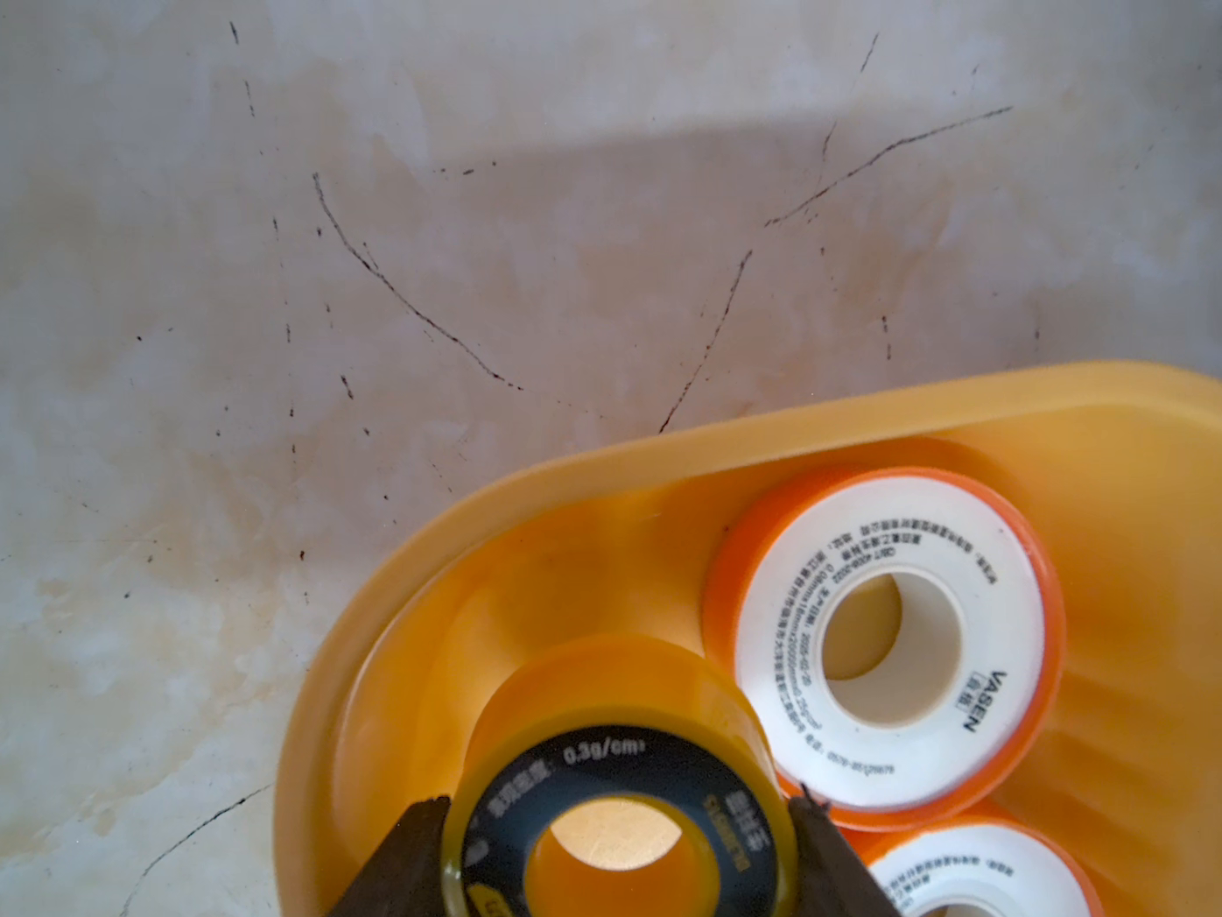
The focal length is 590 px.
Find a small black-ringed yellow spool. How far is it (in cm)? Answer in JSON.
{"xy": [617, 716], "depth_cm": 7.9}
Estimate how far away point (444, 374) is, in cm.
13.2
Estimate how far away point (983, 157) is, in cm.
13.3
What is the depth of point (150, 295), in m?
0.13
